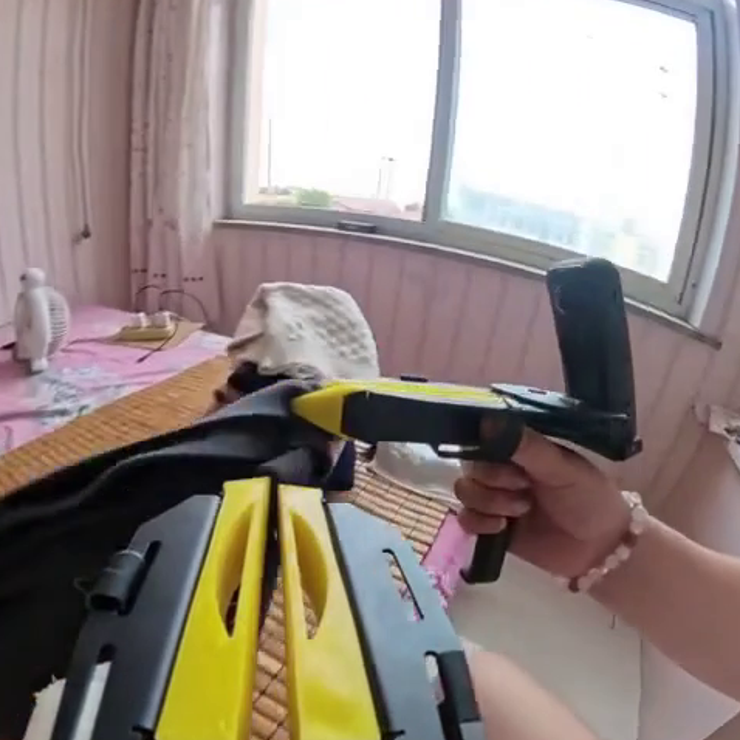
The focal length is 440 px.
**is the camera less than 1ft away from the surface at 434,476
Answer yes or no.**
no

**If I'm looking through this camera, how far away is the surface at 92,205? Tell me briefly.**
It's roughly 6.7ft from the lens.

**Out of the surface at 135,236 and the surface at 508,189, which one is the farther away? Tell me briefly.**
The surface at 135,236 is further away.

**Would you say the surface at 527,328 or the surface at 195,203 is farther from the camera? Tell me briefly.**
The farther one is the surface at 195,203.

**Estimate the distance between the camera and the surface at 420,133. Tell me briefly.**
Maybe 6.5ft.

